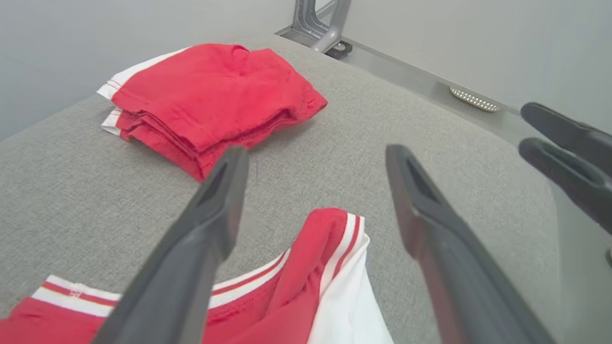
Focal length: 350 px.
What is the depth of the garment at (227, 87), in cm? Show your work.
Physical size ≈ 15.6 cm
Edge pixels: (137, 139), (280, 57)
Apparent size = √((280 - 137)² + (139 - 57)²) = 165 px
Depth = focal length × physical size / apparent size = 350 × 15.6 / 165 = 33.1 cm
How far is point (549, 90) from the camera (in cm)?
98.1
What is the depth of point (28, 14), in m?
0.513
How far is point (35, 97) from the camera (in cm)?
58.1
